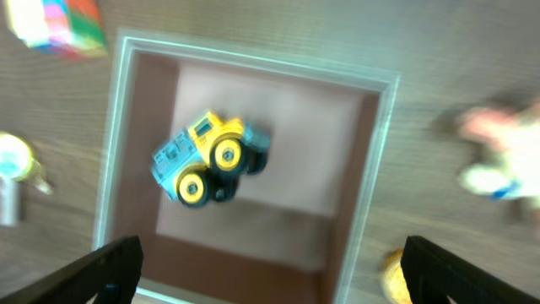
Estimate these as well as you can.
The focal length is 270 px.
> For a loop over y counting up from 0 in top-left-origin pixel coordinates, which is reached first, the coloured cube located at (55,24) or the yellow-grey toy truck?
the coloured cube
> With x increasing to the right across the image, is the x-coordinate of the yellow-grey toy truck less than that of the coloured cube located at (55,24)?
no
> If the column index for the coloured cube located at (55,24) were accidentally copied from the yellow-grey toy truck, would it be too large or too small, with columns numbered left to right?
too large
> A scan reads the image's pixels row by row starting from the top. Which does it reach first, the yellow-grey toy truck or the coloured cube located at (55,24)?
the coloured cube
